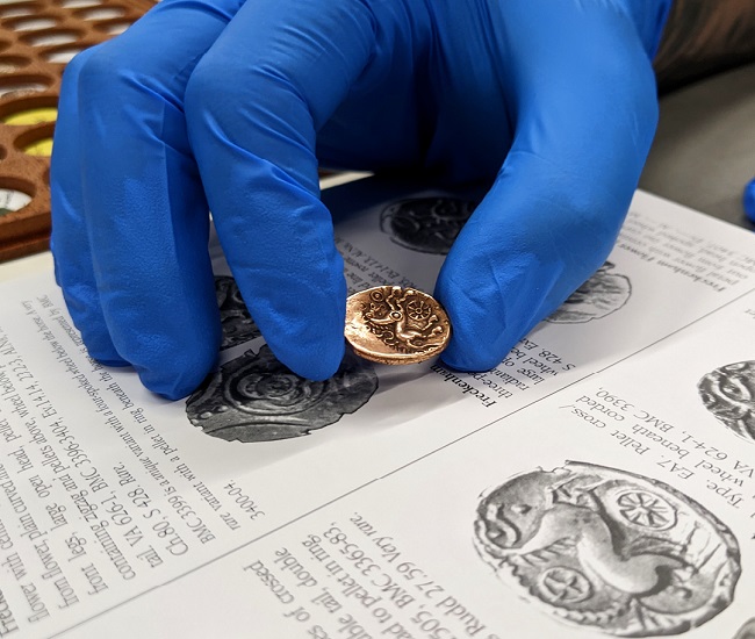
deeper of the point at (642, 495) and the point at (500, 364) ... The point at (500, 364).
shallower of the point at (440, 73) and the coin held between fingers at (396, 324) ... The coin held between fingers at (396, 324).
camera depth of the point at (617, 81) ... 21.3 centimeters.
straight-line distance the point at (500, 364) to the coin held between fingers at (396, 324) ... 2.0 centimeters.
